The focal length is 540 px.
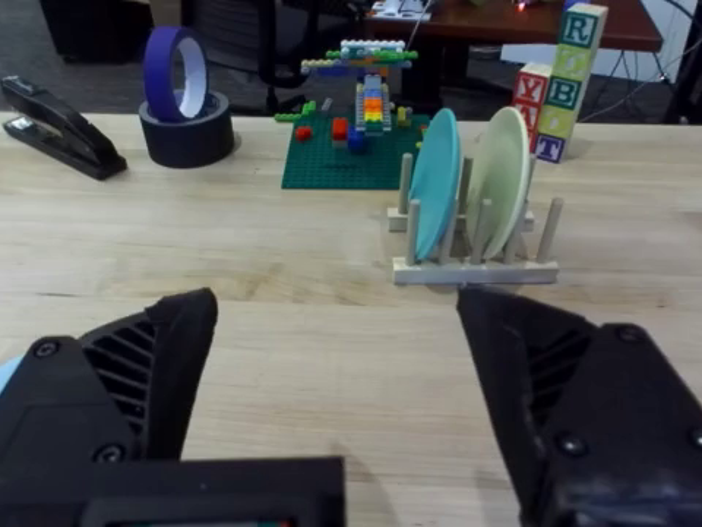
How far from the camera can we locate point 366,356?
0.365 m

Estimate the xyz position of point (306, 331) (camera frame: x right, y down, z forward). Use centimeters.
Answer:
(-3.2, 4.8, 38.1)

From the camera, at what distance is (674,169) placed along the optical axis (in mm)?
559

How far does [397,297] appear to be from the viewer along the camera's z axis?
1.342ft

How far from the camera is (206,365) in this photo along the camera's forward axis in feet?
1.169

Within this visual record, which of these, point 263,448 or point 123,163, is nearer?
point 263,448

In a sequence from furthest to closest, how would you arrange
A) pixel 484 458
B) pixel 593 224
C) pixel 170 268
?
pixel 593 224
pixel 170 268
pixel 484 458

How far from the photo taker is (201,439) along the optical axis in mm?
315

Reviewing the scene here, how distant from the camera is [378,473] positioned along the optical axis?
0.302m

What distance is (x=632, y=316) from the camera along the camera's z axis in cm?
39.7

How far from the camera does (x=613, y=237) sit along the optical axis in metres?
0.469

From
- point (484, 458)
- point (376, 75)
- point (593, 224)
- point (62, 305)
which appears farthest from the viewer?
point (376, 75)

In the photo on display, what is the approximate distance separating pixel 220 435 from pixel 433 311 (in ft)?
0.572

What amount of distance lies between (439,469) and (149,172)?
0.409 metres

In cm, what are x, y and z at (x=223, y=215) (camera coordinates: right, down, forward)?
(-11.7, -4.4, 48.6)

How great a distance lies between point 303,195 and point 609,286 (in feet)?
0.903

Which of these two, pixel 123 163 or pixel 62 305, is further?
pixel 123 163

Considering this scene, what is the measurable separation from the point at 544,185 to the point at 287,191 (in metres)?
0.253

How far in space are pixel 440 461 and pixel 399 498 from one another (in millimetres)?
33

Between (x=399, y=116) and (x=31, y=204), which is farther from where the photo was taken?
(x=399, y=116)

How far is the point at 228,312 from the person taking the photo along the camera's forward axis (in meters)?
0.394

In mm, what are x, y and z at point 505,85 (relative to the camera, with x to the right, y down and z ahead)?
(785, -909, 2744)

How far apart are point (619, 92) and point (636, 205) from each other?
2403mm
